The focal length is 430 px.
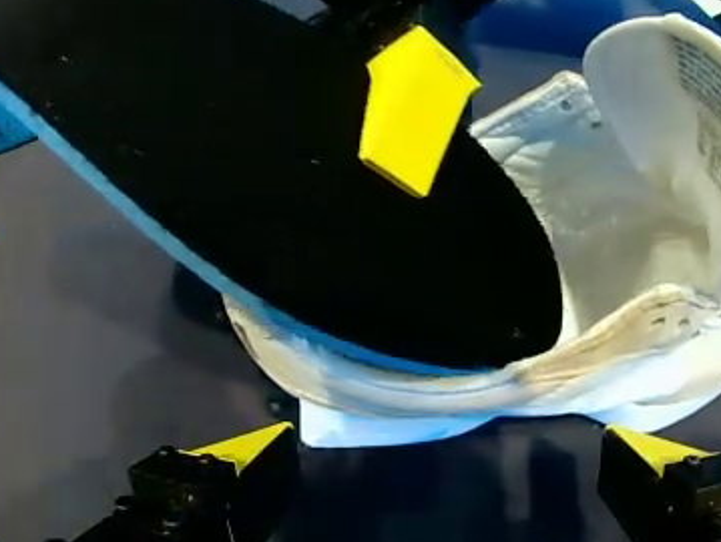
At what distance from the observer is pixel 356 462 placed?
0.589 feet

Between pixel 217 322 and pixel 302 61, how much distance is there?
6.51 inches

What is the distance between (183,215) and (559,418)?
0.588 ft

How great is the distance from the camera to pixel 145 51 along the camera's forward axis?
0.217 ft

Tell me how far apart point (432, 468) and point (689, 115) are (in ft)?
0.555

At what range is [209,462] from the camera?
0.077 meters

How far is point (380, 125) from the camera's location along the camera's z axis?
0.309 feet

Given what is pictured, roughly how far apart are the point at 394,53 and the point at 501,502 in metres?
0.179

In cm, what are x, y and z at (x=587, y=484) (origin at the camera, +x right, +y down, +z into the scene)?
(9.9, 10.0, 15.6)

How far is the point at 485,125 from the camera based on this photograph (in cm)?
13.2

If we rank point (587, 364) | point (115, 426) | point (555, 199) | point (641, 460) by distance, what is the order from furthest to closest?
point (115, 426) → point (555, 199) → point (587, 364) → point (641, 460)

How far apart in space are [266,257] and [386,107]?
0.152 ft

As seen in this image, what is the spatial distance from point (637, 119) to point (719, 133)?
0.031 metres

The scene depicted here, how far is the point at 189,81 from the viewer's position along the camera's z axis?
7.2 centimetres

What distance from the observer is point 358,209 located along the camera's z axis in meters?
0.091

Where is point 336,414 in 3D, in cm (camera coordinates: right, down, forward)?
(-1.2, 5.9, 16.9)

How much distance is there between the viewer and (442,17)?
0.365 feet

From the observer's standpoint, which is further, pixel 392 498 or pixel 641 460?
pixel 392 498

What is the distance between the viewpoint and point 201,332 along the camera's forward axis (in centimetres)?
22.1

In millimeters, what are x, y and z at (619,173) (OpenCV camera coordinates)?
(87, -34, 123)

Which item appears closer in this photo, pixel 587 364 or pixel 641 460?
pixel 641 460

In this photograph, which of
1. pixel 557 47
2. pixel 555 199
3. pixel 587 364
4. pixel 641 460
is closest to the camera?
pixel 641 460

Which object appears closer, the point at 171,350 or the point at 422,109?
the point at 422,109
